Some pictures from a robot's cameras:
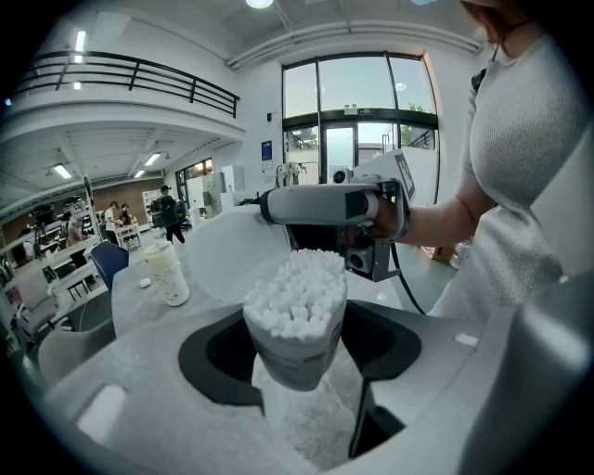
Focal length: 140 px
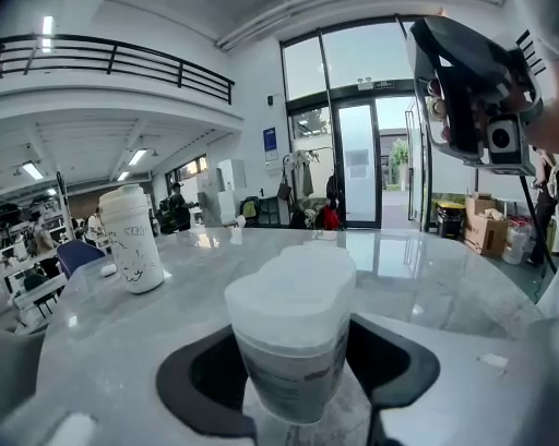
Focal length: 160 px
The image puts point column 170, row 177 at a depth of 18.8 ft.
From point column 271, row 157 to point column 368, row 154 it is 6.3 ft.
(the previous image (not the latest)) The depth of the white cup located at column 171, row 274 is 0.9 ft.
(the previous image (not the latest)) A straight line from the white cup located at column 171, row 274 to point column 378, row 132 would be 12.4 ft long.
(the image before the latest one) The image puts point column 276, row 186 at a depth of 10.8 ft.
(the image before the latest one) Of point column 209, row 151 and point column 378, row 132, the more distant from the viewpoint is point column 209, row 151.
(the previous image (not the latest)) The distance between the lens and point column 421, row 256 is 6.4 ft.
